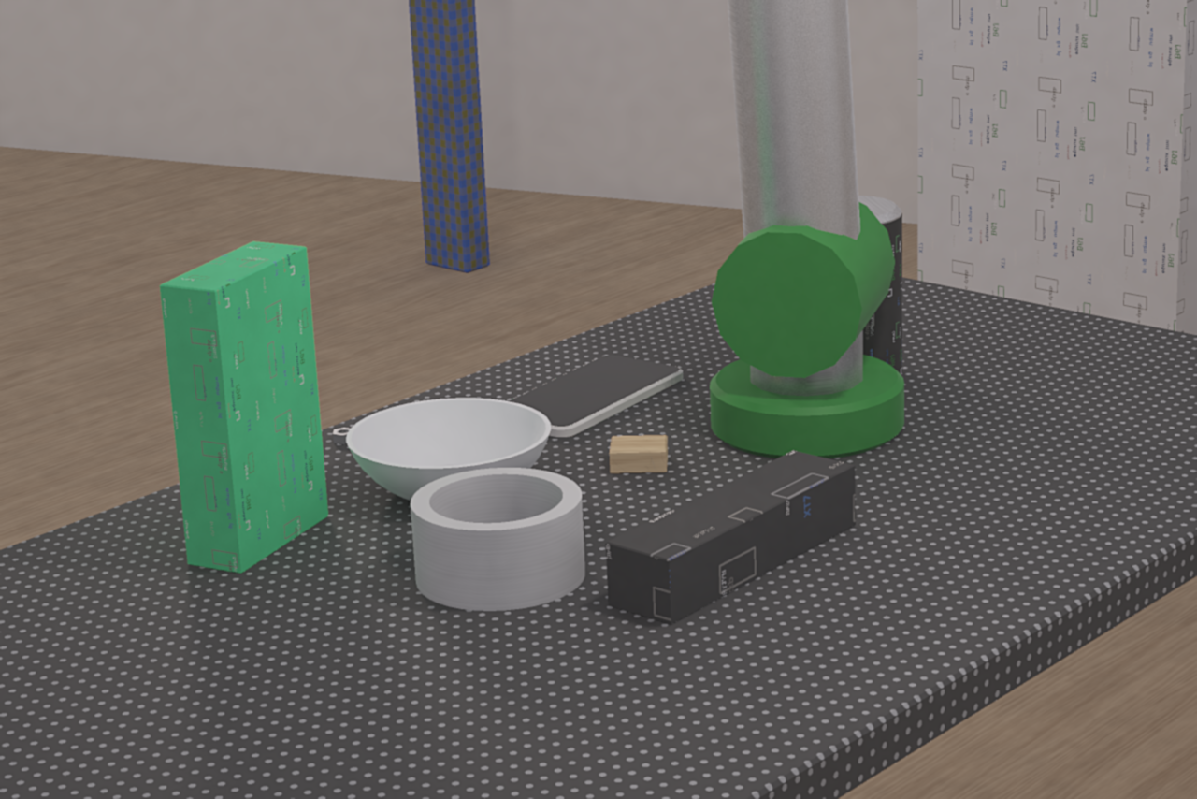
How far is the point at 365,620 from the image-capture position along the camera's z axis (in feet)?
4.669

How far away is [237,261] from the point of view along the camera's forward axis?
58.72 inches

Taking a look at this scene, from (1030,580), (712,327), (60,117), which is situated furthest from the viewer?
(60,117)

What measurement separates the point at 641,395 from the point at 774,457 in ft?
0.469

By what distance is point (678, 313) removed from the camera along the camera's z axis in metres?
1.935

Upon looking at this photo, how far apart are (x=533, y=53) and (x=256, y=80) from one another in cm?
69.5

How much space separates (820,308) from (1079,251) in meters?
1.855

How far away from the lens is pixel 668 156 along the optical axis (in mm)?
5254

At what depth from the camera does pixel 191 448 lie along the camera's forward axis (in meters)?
1.480

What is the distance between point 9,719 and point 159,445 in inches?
107.47

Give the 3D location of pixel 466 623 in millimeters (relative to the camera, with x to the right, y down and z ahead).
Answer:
(-72, 123, 1414)

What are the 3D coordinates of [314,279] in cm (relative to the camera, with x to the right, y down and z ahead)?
(-53.5, -22.7, 486.5)

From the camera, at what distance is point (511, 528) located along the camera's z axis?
141.4 centimetres

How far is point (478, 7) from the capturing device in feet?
17.520

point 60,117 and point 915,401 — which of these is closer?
point 915,401

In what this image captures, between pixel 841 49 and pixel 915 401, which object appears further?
pixel 915 401

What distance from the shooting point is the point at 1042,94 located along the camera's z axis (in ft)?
11.014
